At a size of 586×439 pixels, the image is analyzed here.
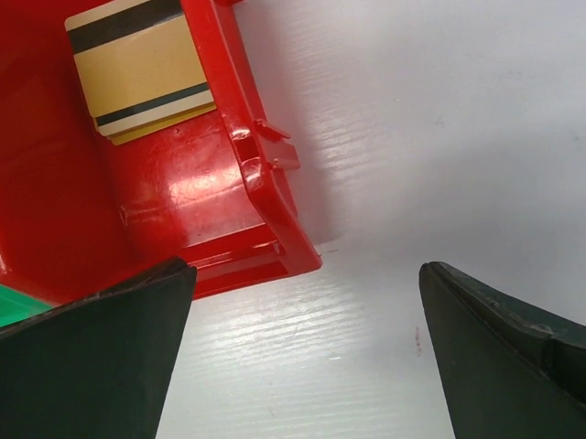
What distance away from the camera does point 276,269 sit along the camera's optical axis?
185 millimetres

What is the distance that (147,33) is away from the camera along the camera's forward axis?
0.671ft

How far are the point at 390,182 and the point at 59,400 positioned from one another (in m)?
0.168

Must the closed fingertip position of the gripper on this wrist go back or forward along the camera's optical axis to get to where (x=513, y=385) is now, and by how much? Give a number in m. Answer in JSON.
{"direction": "back", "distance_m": 0.070}

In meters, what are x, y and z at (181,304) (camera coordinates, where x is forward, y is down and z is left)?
(0.137, 0.029, 0.038)

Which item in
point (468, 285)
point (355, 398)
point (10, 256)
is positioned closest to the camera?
point (468, 285)

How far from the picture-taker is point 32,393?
0.216 ft

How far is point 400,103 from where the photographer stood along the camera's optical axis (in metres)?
0.197

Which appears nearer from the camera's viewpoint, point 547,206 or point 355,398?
point 547,206

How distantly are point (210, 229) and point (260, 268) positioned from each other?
1.97 inches

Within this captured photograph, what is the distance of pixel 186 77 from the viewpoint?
0.673 ft

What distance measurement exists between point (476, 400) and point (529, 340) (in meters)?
0.033

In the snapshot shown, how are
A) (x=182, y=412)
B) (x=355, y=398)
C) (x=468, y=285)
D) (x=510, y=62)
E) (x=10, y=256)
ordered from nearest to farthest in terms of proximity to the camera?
1. (x=468, y=285)
2. (x=10, y=256)
3. (x=510, y=62)
4. (x=355, y=398)
5. (x=182, y=412)

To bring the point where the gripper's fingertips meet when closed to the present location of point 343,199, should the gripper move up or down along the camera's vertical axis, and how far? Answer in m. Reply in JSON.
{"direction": "up", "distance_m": 0.028}

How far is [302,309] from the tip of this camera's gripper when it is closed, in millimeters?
78

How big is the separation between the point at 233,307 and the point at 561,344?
184 mm

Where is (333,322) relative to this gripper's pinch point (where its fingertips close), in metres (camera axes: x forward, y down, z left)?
(0.068, 0.039, -0.018)

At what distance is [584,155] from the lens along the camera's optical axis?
7.21 inches

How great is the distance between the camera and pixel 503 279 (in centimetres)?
19.7

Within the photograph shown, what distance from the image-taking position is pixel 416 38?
0.192m

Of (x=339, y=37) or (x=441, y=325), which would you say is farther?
(x=339, y=37)

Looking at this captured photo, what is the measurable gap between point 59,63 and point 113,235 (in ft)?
0.312

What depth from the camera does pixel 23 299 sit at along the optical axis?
0.569ft

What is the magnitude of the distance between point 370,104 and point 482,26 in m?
0.065

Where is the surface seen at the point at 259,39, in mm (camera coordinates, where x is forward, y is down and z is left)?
(208, -95, 17)

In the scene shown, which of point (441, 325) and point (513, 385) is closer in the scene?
point (513, 385)

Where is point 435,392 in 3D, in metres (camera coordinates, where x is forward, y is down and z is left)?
(0.211, 0.094, -0.078)
